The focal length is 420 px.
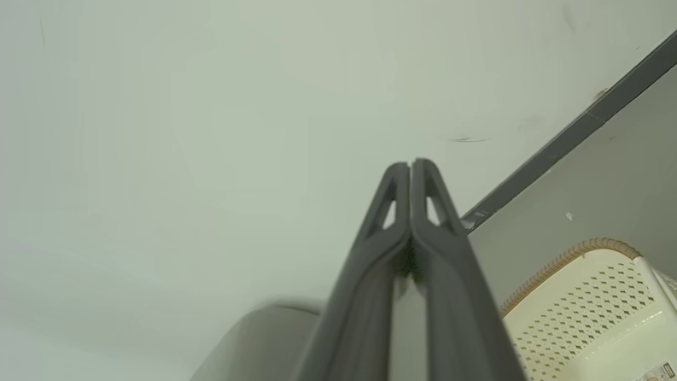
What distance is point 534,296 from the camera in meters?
0.485

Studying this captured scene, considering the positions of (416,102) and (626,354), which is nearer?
(626,354)

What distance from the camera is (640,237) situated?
1.613 feet

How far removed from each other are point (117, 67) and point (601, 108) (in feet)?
2.384

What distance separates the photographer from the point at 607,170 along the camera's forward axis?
56.9cm

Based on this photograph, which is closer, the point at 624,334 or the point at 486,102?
the point at 624,334

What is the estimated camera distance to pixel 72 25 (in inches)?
22.80

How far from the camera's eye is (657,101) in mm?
520

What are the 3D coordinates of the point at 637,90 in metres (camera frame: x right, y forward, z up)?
(0.440, 0.551, 0.147)

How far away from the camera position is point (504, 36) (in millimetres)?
526

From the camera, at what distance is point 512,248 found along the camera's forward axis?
714 millimetres

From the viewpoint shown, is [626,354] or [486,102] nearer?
[626,354]

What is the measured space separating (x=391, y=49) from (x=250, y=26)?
0.192 meters

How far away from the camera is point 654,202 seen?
48.6cm

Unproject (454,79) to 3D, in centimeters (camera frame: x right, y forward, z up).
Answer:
(17.2, 58.9, 16.5)

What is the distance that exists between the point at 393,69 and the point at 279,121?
0.658 ft

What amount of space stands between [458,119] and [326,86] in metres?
0.218

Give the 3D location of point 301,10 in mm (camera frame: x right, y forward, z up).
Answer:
(-47, 531, 233)

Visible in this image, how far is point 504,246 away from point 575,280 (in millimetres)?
281

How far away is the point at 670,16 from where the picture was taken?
18.58 inches

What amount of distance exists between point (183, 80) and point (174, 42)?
0.197 ft
